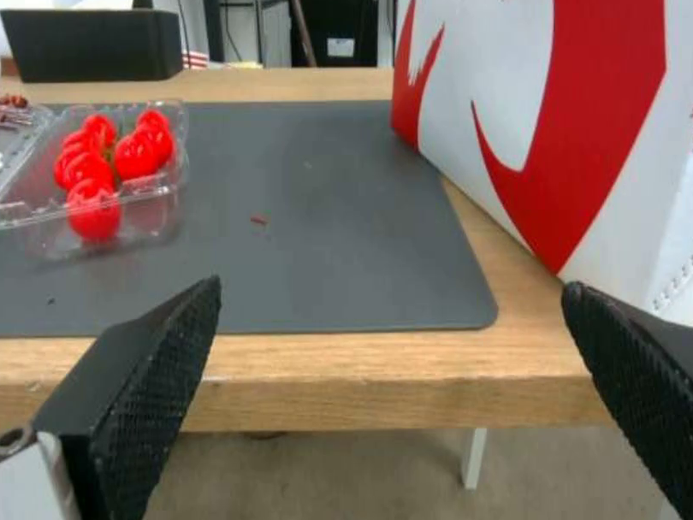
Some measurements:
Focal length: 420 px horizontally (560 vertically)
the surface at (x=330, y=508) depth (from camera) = 103.9cm
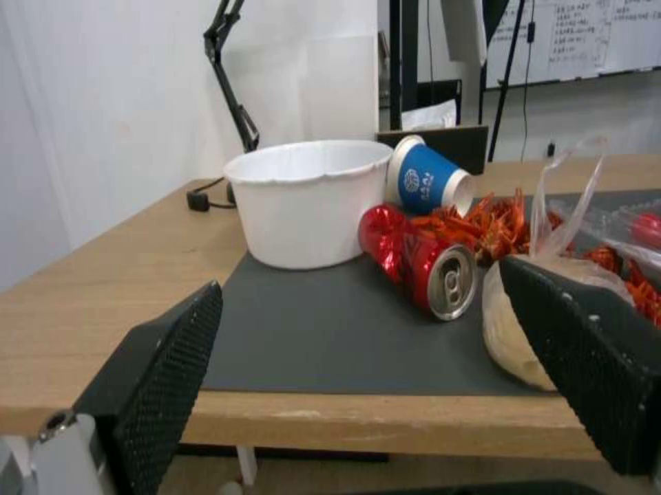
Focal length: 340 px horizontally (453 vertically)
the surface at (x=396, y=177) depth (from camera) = 53.4cm
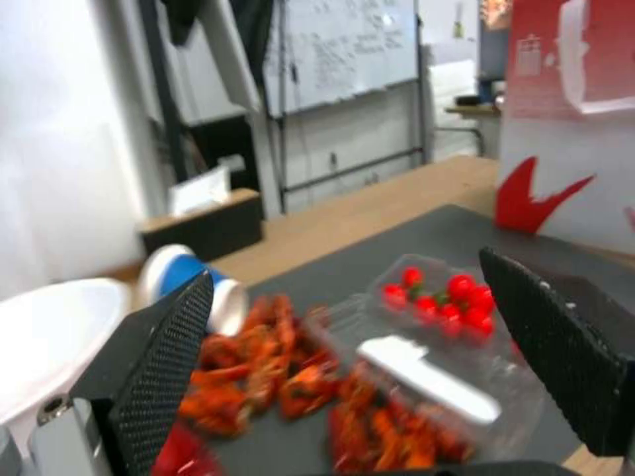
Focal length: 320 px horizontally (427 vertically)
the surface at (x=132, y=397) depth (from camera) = 7.2cm
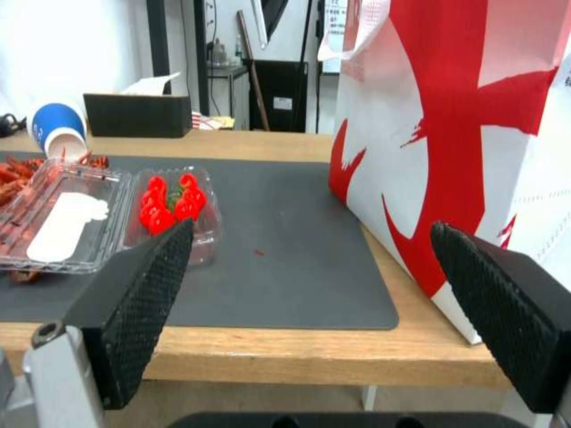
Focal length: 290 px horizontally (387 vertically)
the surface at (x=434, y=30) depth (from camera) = 23.2cm
